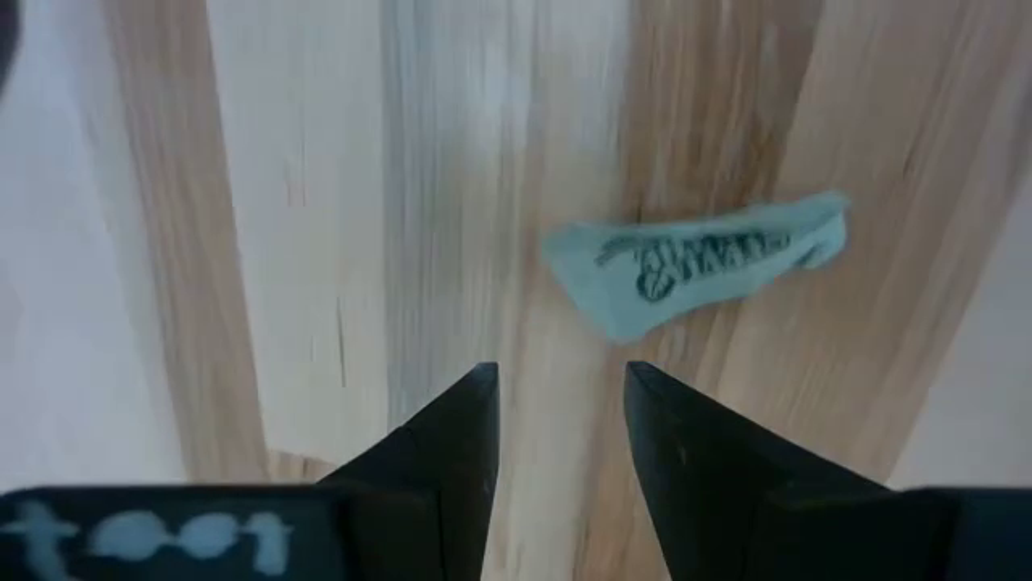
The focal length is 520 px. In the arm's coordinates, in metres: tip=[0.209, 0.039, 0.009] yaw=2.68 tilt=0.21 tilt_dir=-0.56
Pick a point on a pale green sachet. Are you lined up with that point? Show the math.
Pale green sachet: at (639, 271)
Going straight down, the gripper lands at: (579, 344)
Offset right in the image ~ 0.013 m
Offset up in the image ~ 0.022 m
Image right, in the arm's axes = (cos(yaw), sin(yaw)) = (cos(2.68), sin(2.68)) = (-0.895, 0.445)
Image up, in the arm's axes = (-sin(yaw), cos(yaw)) = (-0.445, -0.895)
Move = offset right * image right + offset up * image up = 0.013 * (-0.895, 0.445) + 0.022 * (-0.445, -0.895) = (-0.021, -0.014) m
Target = tip + move = (0.209, 0.039) + (-0.021, -0.014) = (0.188, 0.025) m
Length of the move = sqrt((-0.021)**2 + (-0.014)**2) = 0.025 m
Lined up (within 0.02 m)? 0.025 >= 0.02, so no
